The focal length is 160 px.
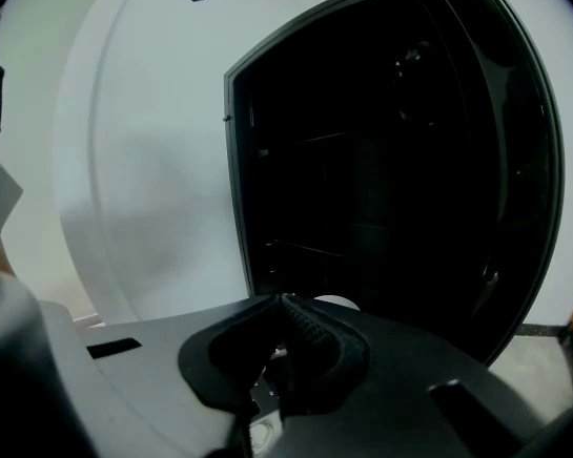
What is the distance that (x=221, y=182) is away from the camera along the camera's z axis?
0.458 metres

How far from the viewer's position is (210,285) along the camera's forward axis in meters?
0.506

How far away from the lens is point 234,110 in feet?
0.777

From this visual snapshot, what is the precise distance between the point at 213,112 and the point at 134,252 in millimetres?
459

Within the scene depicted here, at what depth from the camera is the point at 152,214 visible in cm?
33.5

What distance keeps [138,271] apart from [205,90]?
0.556 m

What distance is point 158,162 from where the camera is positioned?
313mm

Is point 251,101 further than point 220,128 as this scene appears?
No

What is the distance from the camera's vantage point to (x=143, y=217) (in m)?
0.318

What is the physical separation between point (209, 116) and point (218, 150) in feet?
0.363

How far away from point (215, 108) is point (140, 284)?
0.560 m

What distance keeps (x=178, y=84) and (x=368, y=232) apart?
0.696 metres

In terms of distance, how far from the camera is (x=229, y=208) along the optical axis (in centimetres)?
49.9

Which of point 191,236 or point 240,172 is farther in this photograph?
point 191,236

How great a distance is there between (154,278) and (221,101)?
0.574m

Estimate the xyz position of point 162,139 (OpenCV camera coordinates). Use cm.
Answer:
(-32.0, -22.6, 30.4)

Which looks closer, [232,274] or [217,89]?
[217,89]

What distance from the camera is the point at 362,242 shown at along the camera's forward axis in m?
0.465

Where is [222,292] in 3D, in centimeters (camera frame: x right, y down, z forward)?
(-23.3, 23.8, 54.5)

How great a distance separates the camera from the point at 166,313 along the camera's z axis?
0.404 meters

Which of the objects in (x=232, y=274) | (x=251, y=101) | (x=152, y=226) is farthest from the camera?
(x=232, y=274)

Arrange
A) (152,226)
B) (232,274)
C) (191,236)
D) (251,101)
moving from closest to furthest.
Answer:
(251,101), (152,226), (191,236), (232,274)

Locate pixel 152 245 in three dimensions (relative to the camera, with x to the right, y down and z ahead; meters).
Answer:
(-0.356, 0.051, 0.349)
